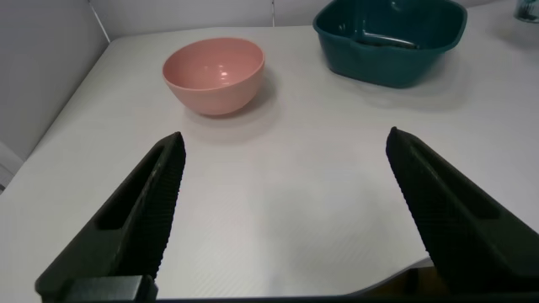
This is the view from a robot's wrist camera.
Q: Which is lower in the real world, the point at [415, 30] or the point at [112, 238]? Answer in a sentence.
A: The point at [415, 30] is lower.
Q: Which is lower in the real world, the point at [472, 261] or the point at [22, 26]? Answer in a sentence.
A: It's the point at [22, 26].
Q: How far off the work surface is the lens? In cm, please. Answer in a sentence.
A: It's 26.0 centimetres up.
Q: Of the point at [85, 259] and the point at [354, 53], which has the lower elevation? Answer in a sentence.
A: The point at [354, 53] is lower.
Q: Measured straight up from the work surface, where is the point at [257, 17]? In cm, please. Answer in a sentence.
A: Its height is 1.6 centimetres.
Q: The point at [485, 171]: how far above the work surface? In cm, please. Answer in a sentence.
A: Its height is 0.0 centimetres.
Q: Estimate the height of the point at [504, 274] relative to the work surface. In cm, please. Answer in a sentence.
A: It's 19.3 centimetres up.
